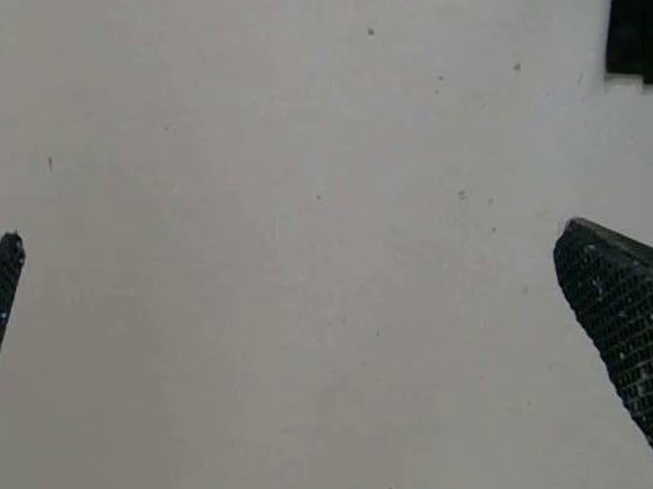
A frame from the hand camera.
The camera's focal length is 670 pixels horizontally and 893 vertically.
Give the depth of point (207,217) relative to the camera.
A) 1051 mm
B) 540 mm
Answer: B
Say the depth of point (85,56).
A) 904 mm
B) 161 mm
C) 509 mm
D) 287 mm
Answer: C
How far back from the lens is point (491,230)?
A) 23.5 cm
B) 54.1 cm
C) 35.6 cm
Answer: B
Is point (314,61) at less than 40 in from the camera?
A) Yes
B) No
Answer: A
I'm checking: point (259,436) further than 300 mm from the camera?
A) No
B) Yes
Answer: B
